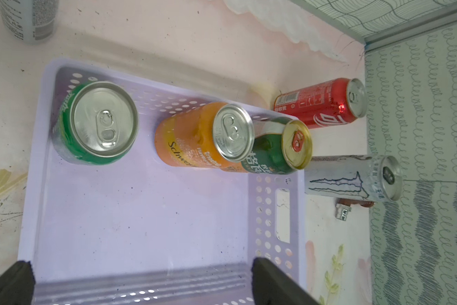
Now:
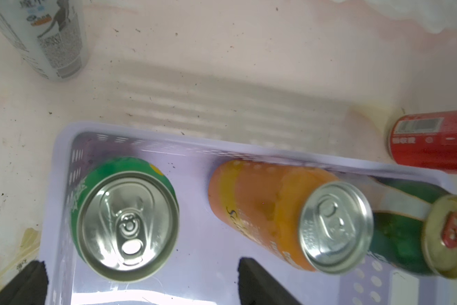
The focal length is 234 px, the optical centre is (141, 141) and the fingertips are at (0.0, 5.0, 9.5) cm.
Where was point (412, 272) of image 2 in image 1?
[280, 172]
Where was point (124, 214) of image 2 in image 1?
[102, 111]
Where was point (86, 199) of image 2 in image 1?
[75, 98]
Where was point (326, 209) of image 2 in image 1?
[228, 121]
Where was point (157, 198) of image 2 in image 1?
[124, 105]
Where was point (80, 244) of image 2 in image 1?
[73, 130]
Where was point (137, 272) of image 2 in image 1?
[111, 152]
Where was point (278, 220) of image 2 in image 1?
[201, 132]
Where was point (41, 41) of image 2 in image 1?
out of view
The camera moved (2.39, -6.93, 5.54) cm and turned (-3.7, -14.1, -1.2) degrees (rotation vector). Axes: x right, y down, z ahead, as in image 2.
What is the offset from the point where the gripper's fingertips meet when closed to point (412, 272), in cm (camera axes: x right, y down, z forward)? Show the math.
In image 1: (280, 172)
Lens distortion: small
Corrected for the turn = (280, 172) rotated by (3.7, 14.1, 1.2) degrees = (371, 166)
Parallax in y = 166 - 272 = -106 px
Pixels from centre = 166 - 141 = 25 px
Depth = (focal length * move down - pixels from centre * move ahead) / parallax = (234 * (-6.93) - 25 * 5.54) / (-106) = (-1621.62 - 138.5) / (-106) = -1760.12 / (-106) = 16.6 cm
Right of the camera ≈ 19.3 cm
Down from the camera ≈ 8.8 cm
Offset = (right, down, depth) - fingertips = (19.3, 8.8, 16.6) - (0.0, 5.0, 9.5) = (19.3, 3.8, 7.1) cm
Would closing now pinch that exact spot? no
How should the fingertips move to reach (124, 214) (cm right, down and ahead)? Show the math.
In image 1: (102, 111)
Lens distortion: small
Corrected for the turn = (102, 111) rotated by (3.7, 14.1, 1.2) degrees = (161, 96)
Parallax in y = 96 - 214 = -118 px
Pixels from centre = 96 - 141 = -45 px
Depth = (focal length * move down - pixels from centre * move ahead) / parallax = (234 * (-6.93) - (-45) * 5.54) / (-118) = (-1621.62 - (-249.3)) / (-118) = -1372.32 / (-118) = 11.6 cm
Right of the camera ≈ -0.9 cm
Down from the camera ≈ 3.4 cm
Offset = (right, down, depth) - fingertips = (-0.9, 3.4, 11.6) - (0.0, 5.0, 9.5) = (-0.9, -1.6, 2.1) cm
Would closing now pinch that exact spot? no
